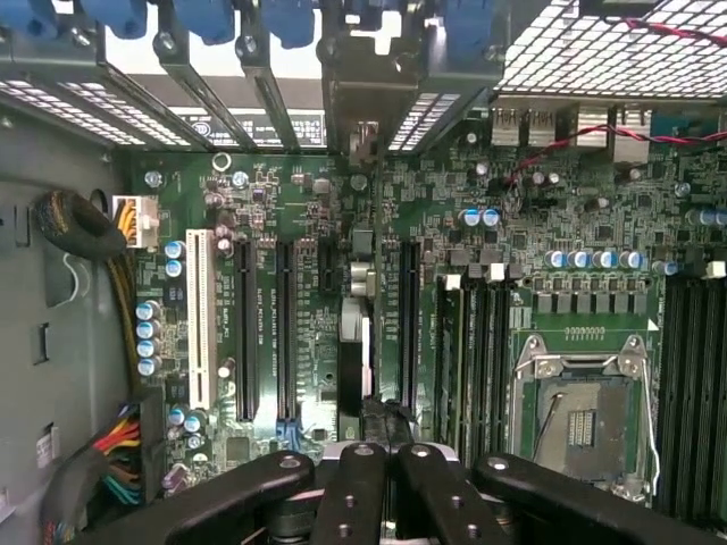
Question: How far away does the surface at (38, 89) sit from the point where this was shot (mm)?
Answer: 126mm

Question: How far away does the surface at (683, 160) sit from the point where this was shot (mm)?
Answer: 232mm

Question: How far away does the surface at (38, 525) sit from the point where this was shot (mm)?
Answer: 158mm

